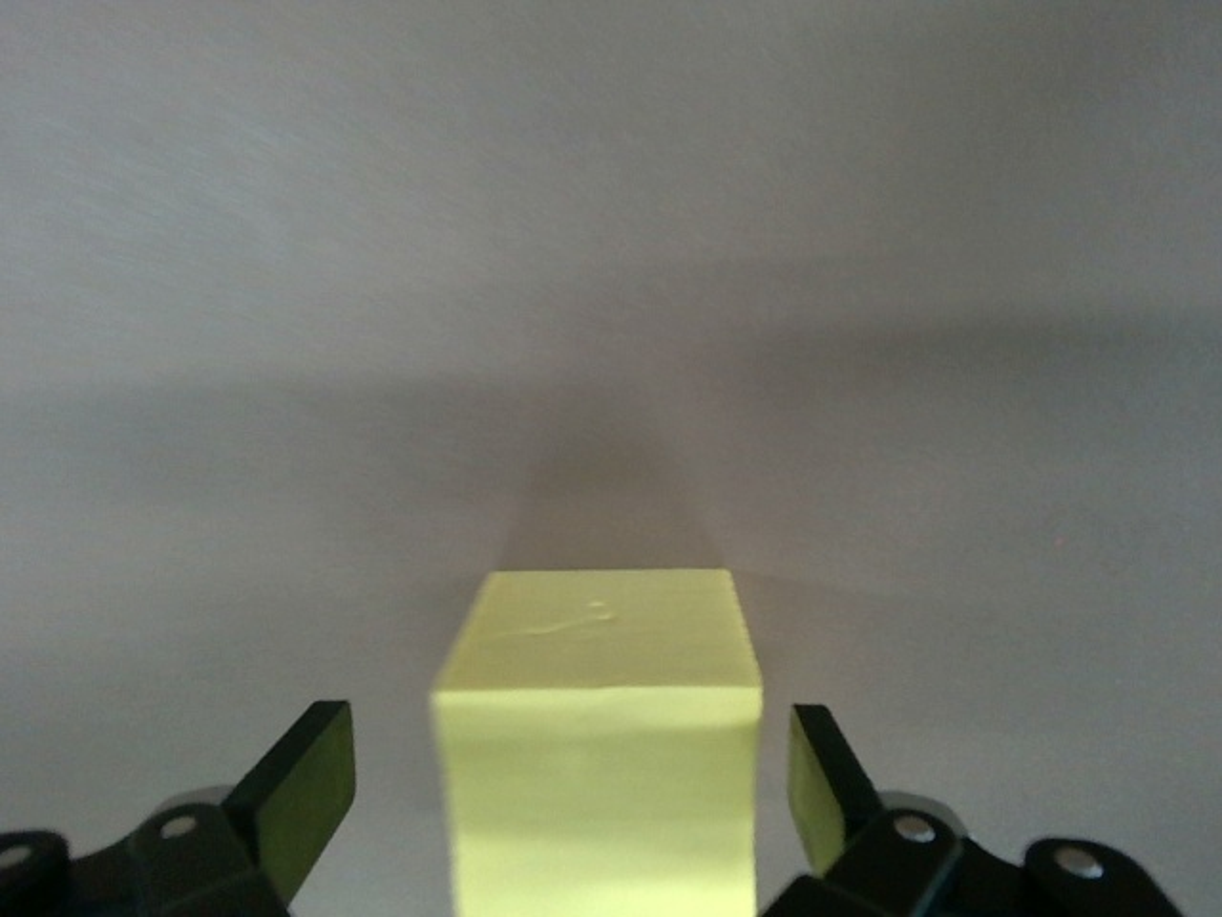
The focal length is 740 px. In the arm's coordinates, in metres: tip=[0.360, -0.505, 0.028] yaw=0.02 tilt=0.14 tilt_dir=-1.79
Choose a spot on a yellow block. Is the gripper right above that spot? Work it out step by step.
Yellow block: at (598, 736)
Where the gripper would land: (570, 746)
Gap right in the image ≈ 0.008 m
Gap up in the image ≈ 0.021 m
Image right, in the arm's axes = (cos(yaw), sin(yaw)) = (cos(0.02), sin(0.02)) = (1.000, 0.020)
Image up, in the arm's axes = (-sin(yaw), cos(yaw)) = (-0.020, 1.000)
Move = gap right × image right + gap up × image up = 0.008 × (1.000, 0.020) + 0.021 × (-0.020, 1.000) = (0.008, 0.021) m
Target = tip + move = (0.360, -0.505) + (0.008, 0.021) = (0.368, -0.484) m
Distance to move = √(0.008² + 0.021²) = 0.022 m
Lined up (within 0.02 m)? 0.022 ≥ 0.02, so no
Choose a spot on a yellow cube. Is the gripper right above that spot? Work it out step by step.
Yellow cube: at (598, 671)
Where the gripper would land: (570, 746)
Gap right in the image ≈ 0.008 m
Gap up in the image ≈ 0.030 m
Image right, in the arm's axes = (cos(yaw), sin(yaw)) = (cos(0.02), sin(0.02)) = (1.000, 0.020)
Image up, in the arm's axes = (-sin(yaw), cos(yaw)) = (-0.020, 1.000)
Move = gap right × image right + gap up × image up = 0.008 × (1.000, 0.020) + 0.030 × (-0.020, 1.000) = (0.007, 0.030) m
Target = tip + move = (0.360, -0.505) + (0.007, 0.030) = (0.367, -0.475) m
Distance to move = √(0.007² + 0.030²) = 0.031 m
Lined up (within 0.02 m)? 0.031 ≥ 0.02, so no
